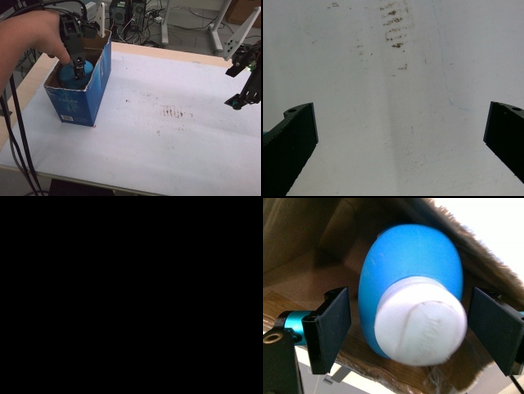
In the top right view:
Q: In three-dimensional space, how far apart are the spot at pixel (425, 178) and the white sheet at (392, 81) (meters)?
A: roughly 0.168 meters
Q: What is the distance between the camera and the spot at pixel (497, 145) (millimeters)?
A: roughly 93 millimeters
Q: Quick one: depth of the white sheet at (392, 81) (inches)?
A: roughly 10.4 inches
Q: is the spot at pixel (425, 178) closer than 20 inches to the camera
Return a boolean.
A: true
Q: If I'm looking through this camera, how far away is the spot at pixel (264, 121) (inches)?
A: roughly 9.8 inches
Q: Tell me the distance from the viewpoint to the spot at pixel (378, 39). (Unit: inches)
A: roughly 9.9 inches
